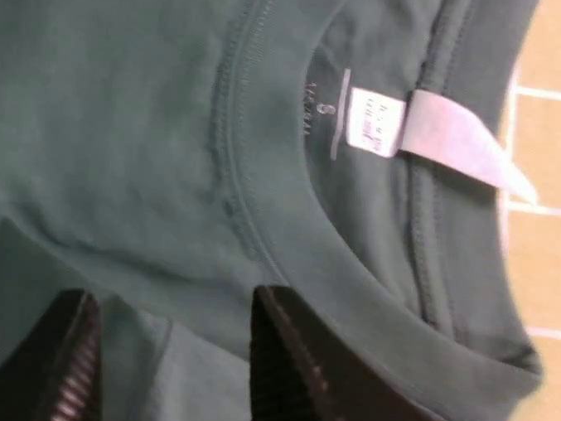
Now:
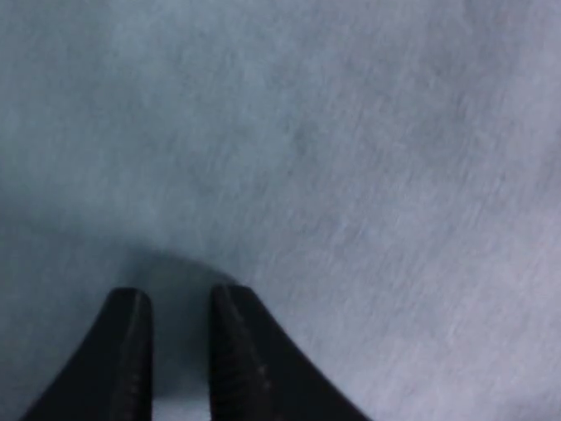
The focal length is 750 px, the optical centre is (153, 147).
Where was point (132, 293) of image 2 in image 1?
on the gripper
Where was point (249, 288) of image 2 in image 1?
on the gripper
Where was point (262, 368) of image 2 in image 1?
on the gripper
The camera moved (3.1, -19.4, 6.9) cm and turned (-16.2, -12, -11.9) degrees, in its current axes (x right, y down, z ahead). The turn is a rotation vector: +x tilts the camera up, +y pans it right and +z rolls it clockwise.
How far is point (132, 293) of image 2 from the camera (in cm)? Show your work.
Match in image 1: it moves with the camera, so can't triangulate
Estimated depth ≈ 11.1 cm
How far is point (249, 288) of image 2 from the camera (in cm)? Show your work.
Match in image 1: it moves with the camera, so can't triangulate
Estimated depth ≈ 11.4 cm
